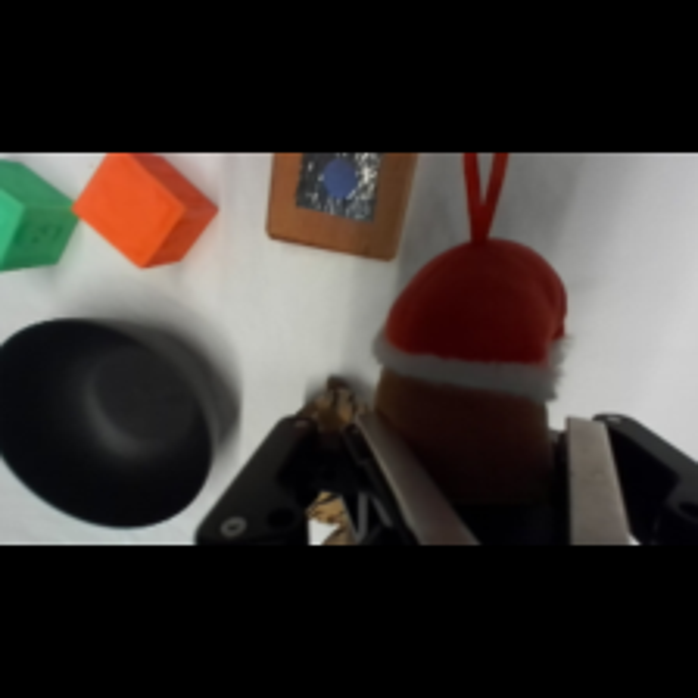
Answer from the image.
[request] From where this photo was taken, how far away is the green cube, in centimetres? No need to be exact.
[reply] about 26 cm
[request] Find the orange cube. Give the pixel, then the depth in centimetres.
[reply] x=144, y=207, 24 cm
[request] Is point x=415, y=356 farther from the camera than the black bowl at x=101, y=422? Answer yes or no.
[reply] no
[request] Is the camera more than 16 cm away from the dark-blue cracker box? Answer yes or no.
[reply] no dark-blue cracker box in view
[request] Next, the distance between point x=515, y=229 and point x=179, y=509. I need it in centimetres. No need to be exact.
[reply] about 33 cm
[request] Can you tell how far point x=297, y=269 is from the camera, in centimetres? No need to be exact.
[reply] about 29 cm
